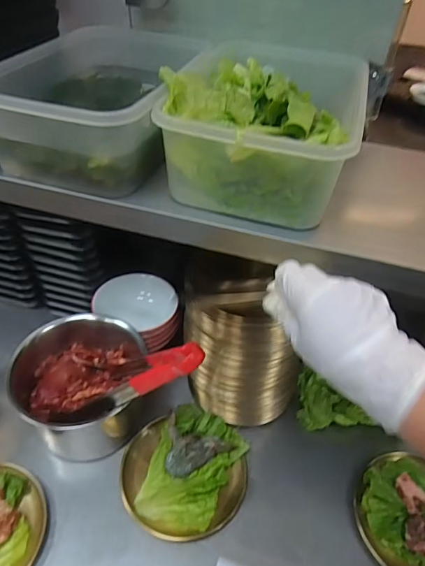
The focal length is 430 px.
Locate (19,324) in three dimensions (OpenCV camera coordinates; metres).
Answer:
(-0.364, 0.078, 0.806)

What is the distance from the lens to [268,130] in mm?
478

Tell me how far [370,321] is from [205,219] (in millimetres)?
251

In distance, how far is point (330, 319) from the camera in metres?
0.319

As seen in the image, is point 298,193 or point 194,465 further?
point 194,465

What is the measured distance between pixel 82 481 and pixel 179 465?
0.133m

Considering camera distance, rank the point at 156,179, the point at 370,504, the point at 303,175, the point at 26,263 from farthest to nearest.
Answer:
the point at 26,263 > the point at 370,504 > the point at 156,179 > the point at 303,175

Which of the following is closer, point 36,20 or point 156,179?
point 156,179

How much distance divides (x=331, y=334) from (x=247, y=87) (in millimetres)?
366

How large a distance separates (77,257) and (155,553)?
1.417 ft

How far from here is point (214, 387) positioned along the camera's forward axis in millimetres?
635

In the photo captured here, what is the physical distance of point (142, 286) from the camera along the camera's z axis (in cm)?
70.6

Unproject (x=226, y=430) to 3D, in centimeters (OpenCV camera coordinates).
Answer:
(2.1, 21.4, 62.2)

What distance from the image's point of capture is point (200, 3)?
2.177ft

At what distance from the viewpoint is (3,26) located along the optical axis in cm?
53.6

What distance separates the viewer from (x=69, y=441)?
0.600 m

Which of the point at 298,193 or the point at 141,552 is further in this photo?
the point at 141,552

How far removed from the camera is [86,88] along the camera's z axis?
2.140 feet

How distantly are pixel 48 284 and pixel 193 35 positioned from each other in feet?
1.554

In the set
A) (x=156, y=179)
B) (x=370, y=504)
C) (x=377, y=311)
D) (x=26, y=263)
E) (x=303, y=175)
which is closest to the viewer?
(x=377, y=311)

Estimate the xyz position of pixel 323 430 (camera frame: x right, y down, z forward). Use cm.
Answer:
(16.7, 22.0, 64.0)

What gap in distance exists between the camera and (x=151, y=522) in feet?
1.751

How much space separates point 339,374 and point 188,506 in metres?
0.344
